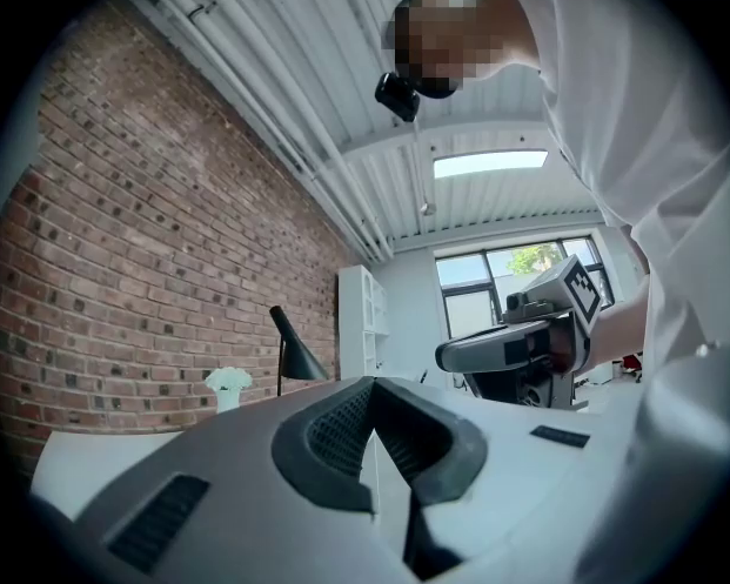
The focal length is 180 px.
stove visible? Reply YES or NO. NO
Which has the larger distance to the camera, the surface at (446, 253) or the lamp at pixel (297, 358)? the surface at (446, 253)
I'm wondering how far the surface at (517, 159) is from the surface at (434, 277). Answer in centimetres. 198 centimetres
